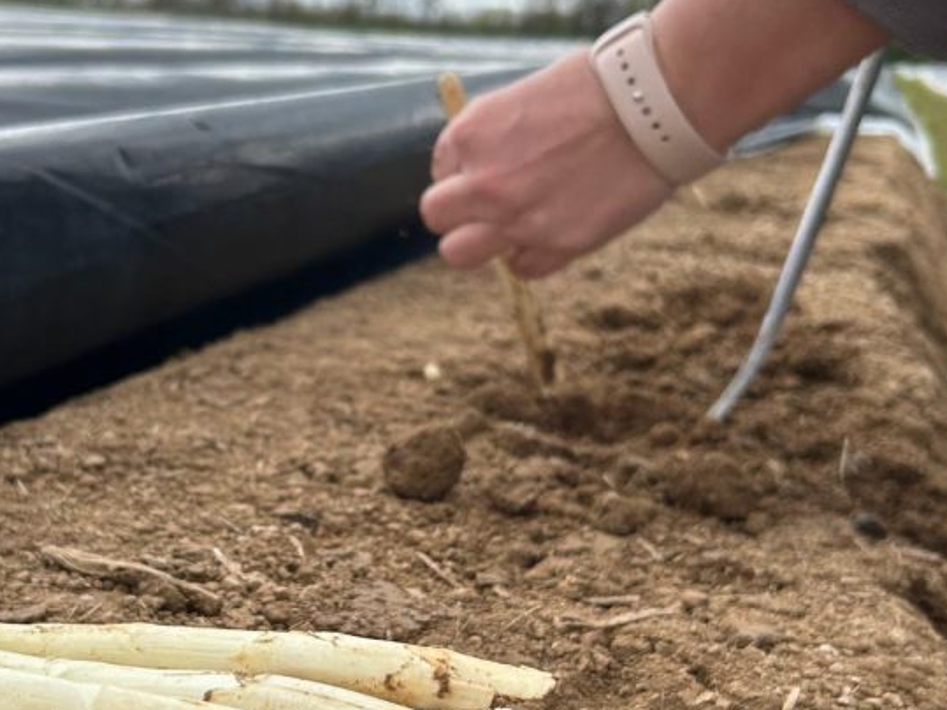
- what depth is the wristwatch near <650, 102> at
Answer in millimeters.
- The scene depth at the wristwatch near <650, 102> is 649 millimeters.
